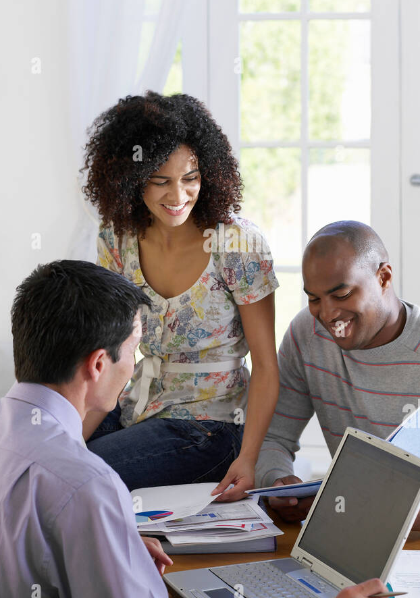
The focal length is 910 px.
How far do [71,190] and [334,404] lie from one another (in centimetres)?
175

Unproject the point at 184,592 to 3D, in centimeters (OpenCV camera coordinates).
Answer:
(-4, 42, 132)

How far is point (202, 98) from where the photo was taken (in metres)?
3.31

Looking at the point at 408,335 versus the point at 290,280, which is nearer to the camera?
the point at 408,335

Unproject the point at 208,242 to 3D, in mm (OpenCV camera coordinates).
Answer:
(-4, -137, 2192)

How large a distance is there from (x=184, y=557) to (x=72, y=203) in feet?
6.79

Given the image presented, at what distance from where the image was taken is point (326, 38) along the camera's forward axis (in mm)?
3195

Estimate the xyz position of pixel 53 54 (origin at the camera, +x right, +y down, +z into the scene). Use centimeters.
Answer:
(-57, -90, 333)

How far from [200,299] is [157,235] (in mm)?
214

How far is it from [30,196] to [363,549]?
2.42 metres

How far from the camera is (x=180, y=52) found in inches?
130

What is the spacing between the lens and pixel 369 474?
4.42ft

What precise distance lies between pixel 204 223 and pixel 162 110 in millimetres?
290

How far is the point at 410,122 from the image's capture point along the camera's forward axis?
318 centimetres

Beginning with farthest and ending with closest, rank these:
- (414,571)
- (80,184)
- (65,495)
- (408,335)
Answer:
(80,184) → (408,335) → (414,571) → (65,495)

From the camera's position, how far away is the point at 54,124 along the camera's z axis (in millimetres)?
3371

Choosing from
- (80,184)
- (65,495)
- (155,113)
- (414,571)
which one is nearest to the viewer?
(65,495)

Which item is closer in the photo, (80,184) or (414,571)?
(414,571)

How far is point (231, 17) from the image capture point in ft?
10.6

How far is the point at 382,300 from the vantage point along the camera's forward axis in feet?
6.00

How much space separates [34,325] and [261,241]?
973 millimetres

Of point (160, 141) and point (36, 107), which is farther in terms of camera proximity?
point (36, 107)

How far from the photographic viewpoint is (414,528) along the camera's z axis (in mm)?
1544
